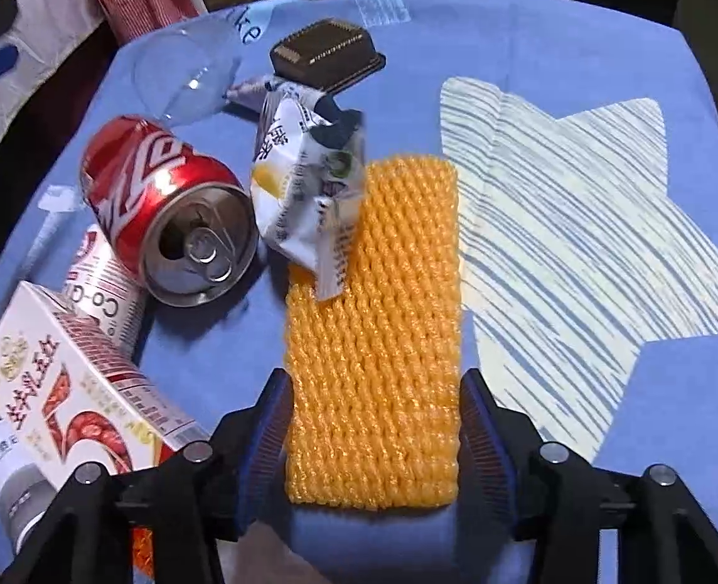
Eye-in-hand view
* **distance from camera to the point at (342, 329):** 5.3 inches.
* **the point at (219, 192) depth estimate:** 5.4 inches.
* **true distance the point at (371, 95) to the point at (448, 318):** 6.4 inches.
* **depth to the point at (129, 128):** 5.9 inches.
